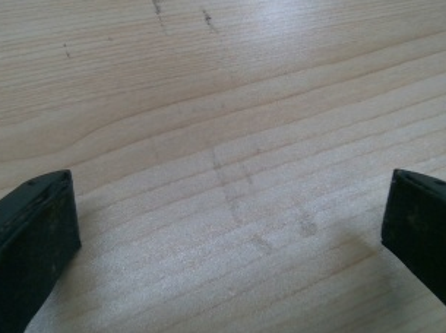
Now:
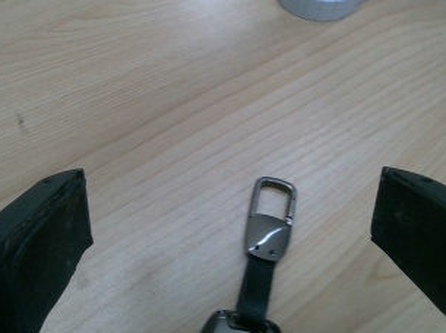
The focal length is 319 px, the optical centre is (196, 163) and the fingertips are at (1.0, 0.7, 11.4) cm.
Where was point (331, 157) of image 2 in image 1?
out of view
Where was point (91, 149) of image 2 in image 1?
[301, 66]
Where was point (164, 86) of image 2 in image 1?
[387, 16]
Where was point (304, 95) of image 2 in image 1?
out of view
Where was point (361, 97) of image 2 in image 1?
out of view
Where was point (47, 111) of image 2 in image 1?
[240, 14]
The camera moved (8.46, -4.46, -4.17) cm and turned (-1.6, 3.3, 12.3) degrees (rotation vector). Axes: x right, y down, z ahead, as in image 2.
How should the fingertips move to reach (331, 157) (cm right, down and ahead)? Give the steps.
Match in image 1: out of view, so can't triangulate
Estimated depth ≈ 17.4 cm
Right of the camera = (x − centre x) × depth / focal length = (331 − 196) × 17.4 / 319 = 7.4 cm
Down from the camera = (y − centre y) × depth / focal length = (157 − 163) × 17.4 / 319 = -0.3 cm
Offset = (right, down, depth) − fingertips = (7.4, -0.3, 17.4) − (1.0, 0.7, 11.4) = (6.4, -1.0, 6.0) cm
Would closing now pinch that exact spot? no
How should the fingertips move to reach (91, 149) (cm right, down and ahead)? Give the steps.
Match in image 1: (301, 66)
Lens distortion: small
Without the rotation = (301, 66) rotated by (1.6, -3.3, -12.3) degrees = (258, 40)
Parallax in x = 258 − 91 = 167 px
Pixels from centre = 258 − 196 = 62 px
Depth = (focal length × move right − pixels from centre × move ahead) / parallax = (319 × 8.46 − 62 × (-4.17)) / 167 = (2698.74 − (-258.54)) / 167 = 2957.28 / 167 = 17.7 cm
Right of the camera = (x − centre x) × depth / focal length = (91 − 196) × 17.7 / 319 = -5.8 cm
Down from the camera = (y − centre y) × depth / focal length = (149 − 163) × 17.7 / 319 = -0.8 cm
Offset = (right, down, depth) − fingertips = (-5.8, -0.8, 17.7) − (1.0, 0.7, 11.4) = (-6.8, -1.5, 6.3) cm
Would closing now pinch that exact spot? no
